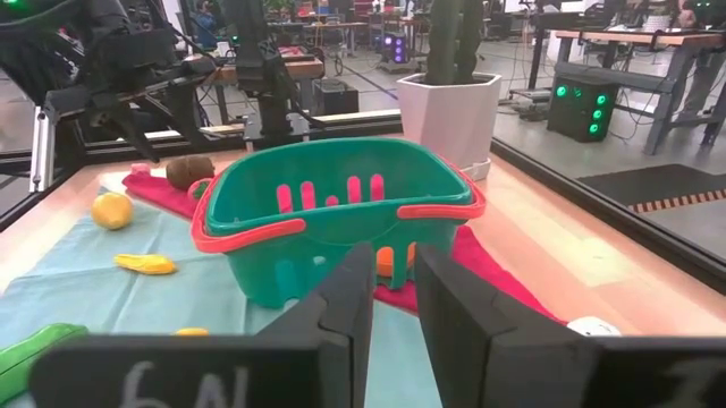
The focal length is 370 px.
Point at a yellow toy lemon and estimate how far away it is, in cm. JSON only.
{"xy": [111, 209], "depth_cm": 43.9}
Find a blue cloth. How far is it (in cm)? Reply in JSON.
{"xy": [76, 289], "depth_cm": 35.0}
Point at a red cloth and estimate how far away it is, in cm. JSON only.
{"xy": [150, 187], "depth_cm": 54.2}
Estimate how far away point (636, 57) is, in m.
2.920
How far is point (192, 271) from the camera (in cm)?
36.9
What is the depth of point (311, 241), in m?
0.273
